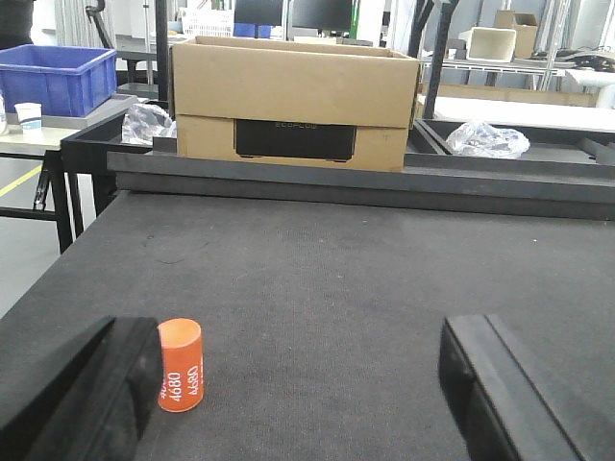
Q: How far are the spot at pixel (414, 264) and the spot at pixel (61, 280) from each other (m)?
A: 0.526 m.
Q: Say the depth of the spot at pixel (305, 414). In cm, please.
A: 47.8 cm.
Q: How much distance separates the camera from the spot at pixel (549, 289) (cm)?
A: 73.1 cm.
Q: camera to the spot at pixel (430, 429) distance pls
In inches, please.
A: 18.6 in.
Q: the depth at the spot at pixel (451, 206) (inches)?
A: 38.4 in.
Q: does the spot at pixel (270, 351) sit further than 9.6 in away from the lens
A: Yes.
